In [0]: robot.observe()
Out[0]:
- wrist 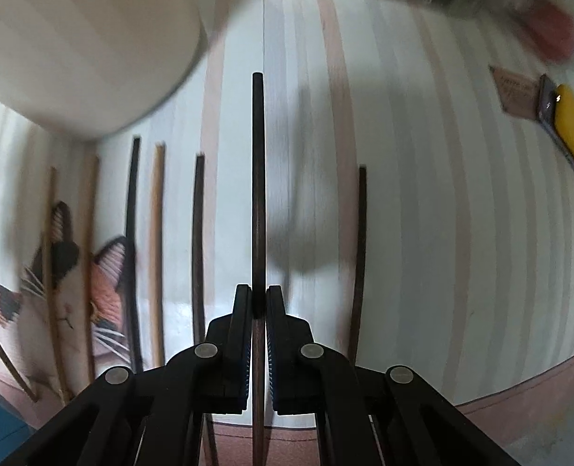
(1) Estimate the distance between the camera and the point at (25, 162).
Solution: 6.7 inches
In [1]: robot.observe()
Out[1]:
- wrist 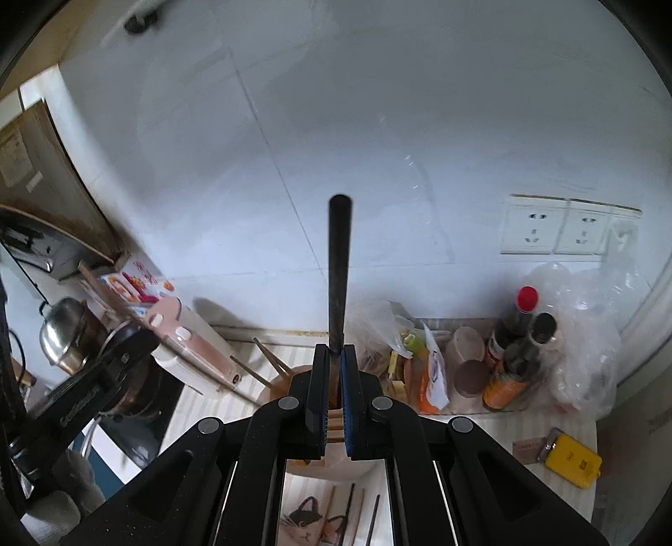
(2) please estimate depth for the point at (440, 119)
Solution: 7.8 inches
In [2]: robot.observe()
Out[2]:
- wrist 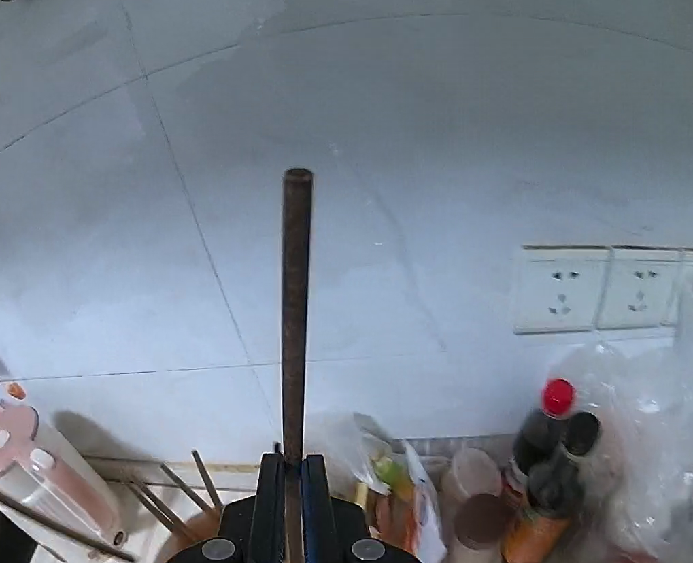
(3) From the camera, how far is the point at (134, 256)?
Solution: 14.1 inches
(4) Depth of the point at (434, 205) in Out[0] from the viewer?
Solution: 6.8 inches
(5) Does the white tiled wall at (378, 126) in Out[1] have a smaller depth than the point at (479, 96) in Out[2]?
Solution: yes
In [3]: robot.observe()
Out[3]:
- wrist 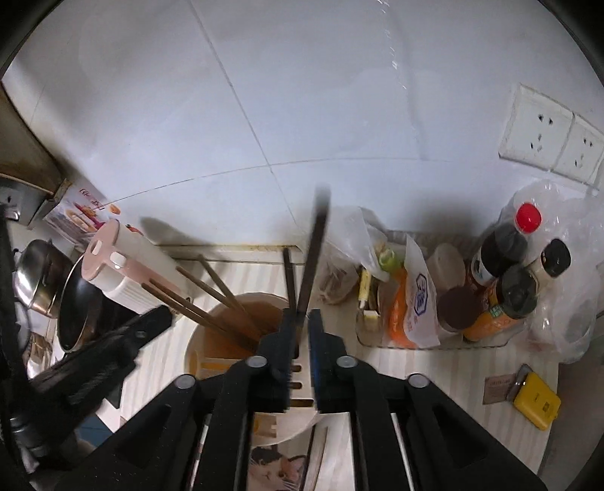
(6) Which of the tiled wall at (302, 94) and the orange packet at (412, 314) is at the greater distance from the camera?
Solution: the orange packet
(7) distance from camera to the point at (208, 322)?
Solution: 7.7 inches
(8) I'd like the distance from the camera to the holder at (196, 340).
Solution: 8.1 inches
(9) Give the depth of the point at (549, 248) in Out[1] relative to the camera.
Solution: 10.5 inches
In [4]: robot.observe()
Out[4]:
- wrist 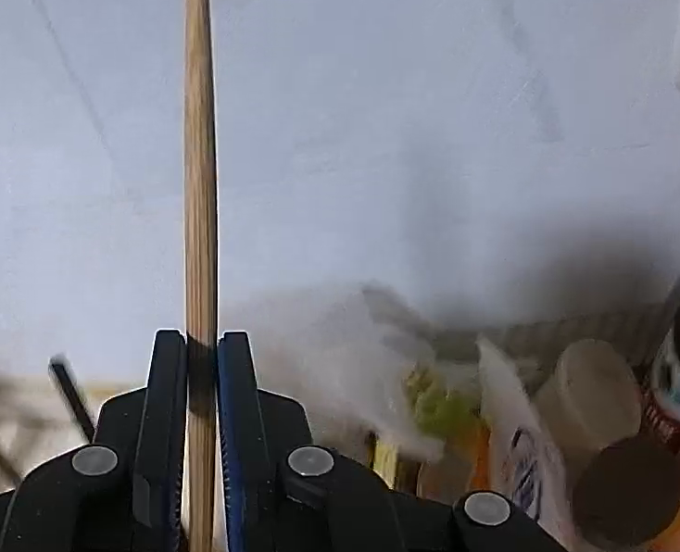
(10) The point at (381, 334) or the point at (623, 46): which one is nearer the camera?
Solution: the point at (623, 46)
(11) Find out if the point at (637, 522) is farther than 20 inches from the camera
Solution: no
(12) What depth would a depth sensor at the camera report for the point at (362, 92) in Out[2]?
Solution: 10.9 inches
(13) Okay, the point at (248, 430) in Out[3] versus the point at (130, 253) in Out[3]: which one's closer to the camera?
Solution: the point at (248, 430) in Out[3]
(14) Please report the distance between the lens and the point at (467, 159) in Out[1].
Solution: 8.7 inches
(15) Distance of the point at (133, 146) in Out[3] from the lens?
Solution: 9.3 inches
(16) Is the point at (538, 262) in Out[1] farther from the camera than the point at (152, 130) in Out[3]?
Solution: yes
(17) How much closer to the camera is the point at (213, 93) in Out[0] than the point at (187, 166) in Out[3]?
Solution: 3.8 inches
